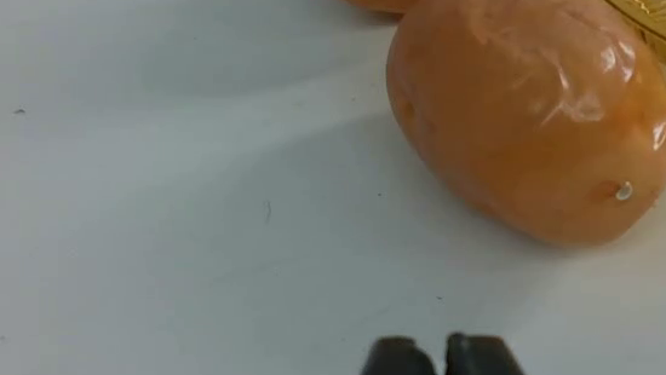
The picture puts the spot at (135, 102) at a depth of 35.3 centimeters.
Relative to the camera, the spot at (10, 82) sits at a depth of 36.9 centimeters.
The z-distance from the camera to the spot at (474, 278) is 27.7 centimeters.
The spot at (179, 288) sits 29.2 centimeters from the camera.
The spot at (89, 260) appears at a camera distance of 30.4 centimeters.
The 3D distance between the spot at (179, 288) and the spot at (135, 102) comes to 8.4 centimeters.
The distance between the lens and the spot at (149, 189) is 32.2 centimeters.
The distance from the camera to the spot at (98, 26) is 38.8 centimeters.
